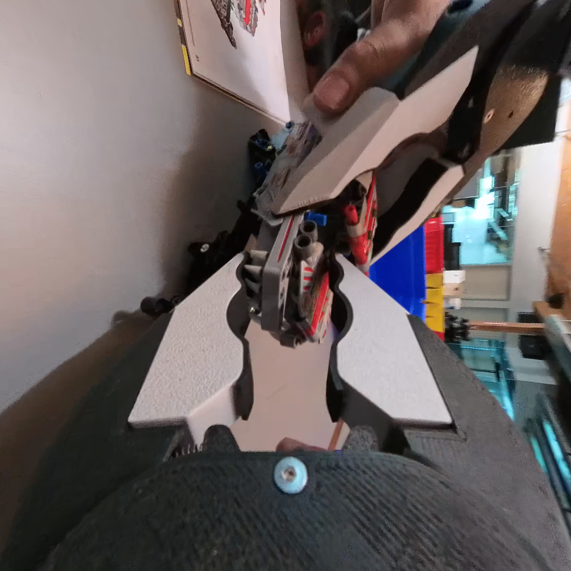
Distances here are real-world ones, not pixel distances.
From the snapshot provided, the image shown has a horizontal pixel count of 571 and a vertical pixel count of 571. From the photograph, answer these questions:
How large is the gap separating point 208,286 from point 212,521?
0.073 metres

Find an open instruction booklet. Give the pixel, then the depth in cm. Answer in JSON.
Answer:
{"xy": [231, 18], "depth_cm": 19.0}

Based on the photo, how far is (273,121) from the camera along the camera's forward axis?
242 millimetres

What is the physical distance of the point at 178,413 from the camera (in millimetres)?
64

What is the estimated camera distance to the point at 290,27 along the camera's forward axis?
269mm

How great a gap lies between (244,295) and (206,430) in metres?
0.055

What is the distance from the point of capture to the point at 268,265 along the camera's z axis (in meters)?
0.115

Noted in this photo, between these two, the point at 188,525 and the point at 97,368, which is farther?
the point at 97,368

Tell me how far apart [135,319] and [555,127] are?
1.689 metres

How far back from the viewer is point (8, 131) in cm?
9.3

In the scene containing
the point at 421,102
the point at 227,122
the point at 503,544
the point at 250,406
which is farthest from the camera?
the point at 227,122

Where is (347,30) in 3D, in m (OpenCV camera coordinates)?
(0.060, -0.251, 0.269)

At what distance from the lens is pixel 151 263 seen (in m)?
0.140

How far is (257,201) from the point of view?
0.458 ft

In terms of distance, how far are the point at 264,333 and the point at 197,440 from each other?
0.530 feet

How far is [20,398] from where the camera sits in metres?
0.096

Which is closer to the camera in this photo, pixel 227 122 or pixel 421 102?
pixel 421 102

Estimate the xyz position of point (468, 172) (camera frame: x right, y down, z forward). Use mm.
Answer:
(116, -72, 174)
